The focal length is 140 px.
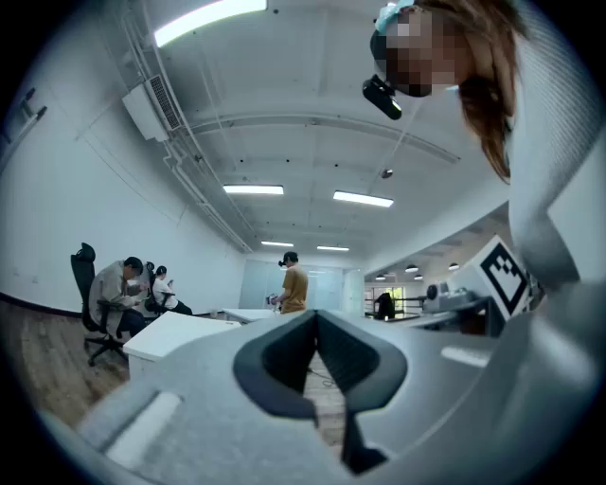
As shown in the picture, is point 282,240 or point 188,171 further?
point 282,240

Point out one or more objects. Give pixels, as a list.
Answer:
- table (174,336)

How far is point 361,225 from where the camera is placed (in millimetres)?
5122

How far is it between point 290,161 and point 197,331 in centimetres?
305.5

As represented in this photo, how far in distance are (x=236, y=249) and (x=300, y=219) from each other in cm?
281.5

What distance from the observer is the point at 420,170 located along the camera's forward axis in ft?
7.925

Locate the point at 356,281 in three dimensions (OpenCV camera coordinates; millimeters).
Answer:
(1886, 1708, 5509)

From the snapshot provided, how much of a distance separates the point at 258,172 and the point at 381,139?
2647 millimetres

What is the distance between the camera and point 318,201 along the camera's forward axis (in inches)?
158.25

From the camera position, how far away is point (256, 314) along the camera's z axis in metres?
1.507

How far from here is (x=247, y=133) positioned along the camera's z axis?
2.092 meters

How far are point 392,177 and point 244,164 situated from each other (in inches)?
130.84

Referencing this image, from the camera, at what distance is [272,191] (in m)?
2.462

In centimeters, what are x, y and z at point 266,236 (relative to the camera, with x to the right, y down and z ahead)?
(-186.5, -14.8, 598.9)

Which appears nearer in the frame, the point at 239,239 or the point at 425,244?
the point at 425,244

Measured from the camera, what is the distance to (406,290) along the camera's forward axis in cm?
491.0

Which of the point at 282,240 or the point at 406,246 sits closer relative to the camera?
the point at 406,246

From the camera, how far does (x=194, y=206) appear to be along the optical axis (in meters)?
2.884
